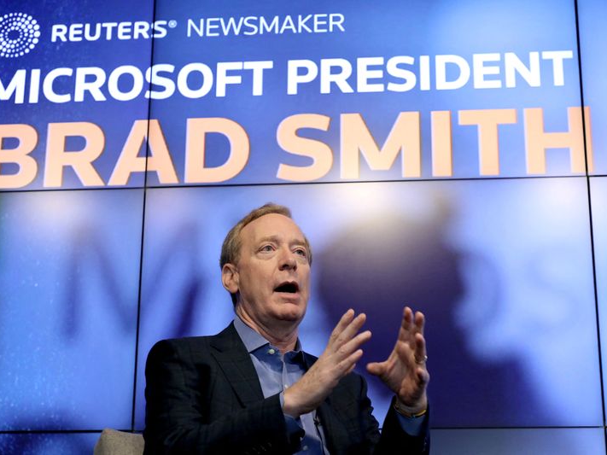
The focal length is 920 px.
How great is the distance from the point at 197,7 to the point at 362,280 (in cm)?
129

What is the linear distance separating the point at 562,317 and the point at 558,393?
0.26 meters

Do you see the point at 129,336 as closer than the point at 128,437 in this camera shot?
No

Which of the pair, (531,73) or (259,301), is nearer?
(259,301)

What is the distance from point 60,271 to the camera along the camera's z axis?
3.36m

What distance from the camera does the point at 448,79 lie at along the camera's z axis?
137 inches

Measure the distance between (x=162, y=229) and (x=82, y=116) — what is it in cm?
57

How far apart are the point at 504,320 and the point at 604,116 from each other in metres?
0.85

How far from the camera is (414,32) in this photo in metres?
3.54

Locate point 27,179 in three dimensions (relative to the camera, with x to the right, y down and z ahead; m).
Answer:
(-1.05, -0.18, 3.48)

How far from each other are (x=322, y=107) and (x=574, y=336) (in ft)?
4.05

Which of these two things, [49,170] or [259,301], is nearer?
[259,301]

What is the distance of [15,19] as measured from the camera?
369cm

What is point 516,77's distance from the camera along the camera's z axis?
3.45 metres

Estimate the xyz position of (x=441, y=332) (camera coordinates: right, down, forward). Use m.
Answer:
(0.48, 0.37, 3.21)

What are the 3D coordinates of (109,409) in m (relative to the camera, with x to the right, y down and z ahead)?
(-0.68, 0.64, 3.22)

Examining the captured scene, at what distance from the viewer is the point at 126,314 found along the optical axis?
3.30 metres

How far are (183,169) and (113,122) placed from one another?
0.35 metres

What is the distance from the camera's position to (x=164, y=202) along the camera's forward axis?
3.40 meters

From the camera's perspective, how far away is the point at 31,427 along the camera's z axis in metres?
3.22

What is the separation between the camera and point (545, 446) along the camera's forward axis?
3.09 m
